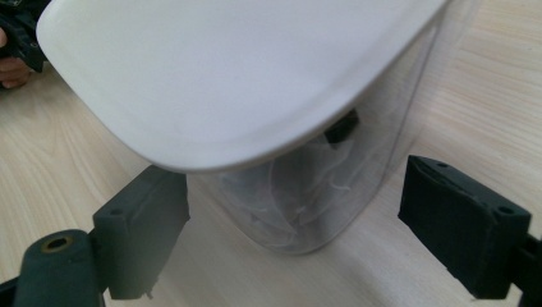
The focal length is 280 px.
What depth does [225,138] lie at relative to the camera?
2.65 inches

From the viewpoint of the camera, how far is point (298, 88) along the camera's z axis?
0.070m

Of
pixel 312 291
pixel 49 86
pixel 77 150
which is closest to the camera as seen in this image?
pixel 312 291

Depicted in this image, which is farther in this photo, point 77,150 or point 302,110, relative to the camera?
point 77,150

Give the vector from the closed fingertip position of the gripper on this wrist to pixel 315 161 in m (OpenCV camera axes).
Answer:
(0.007, -0.004, -0.016)

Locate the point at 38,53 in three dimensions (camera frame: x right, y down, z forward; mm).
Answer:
(-207, -90, 247)

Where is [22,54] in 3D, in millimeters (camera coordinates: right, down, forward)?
(-220, -87, 245)

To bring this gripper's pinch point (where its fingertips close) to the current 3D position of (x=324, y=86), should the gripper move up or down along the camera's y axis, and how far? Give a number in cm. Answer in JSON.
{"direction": "up", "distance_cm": 2.3}

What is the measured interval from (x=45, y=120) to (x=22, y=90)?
8.1 cm

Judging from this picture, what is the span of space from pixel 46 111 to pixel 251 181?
29.1 cm

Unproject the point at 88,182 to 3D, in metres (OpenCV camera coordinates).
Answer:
(-0.140, 0.022, 0.212)

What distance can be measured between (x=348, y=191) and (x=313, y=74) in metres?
0.070

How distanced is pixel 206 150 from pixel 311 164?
0.137 ft

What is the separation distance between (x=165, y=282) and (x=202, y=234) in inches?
1.28

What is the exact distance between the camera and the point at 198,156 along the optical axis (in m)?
0.067

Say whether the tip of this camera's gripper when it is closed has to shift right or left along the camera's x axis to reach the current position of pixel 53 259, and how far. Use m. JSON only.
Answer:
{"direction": "left", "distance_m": 0.050}

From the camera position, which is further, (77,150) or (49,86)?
(49,86)

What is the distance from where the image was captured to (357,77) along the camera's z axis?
0.221 feet

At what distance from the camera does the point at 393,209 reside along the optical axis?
0.534 ft

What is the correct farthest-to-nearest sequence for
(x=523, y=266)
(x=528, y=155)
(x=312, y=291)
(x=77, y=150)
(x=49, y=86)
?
(x=49, y=86) > (x=77, y=150) > (x=528, y=155) > (x=312, y=291) > (x=523, y=266)

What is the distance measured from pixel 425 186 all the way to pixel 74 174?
0.244 metres

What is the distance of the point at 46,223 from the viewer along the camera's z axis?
7.74 inches

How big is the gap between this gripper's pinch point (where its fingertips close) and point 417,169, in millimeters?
45

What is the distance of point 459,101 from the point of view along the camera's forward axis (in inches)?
7.89

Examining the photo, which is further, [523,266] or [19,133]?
[19,133]

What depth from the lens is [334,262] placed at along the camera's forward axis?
0.151 m

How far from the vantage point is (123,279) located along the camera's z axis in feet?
0.208
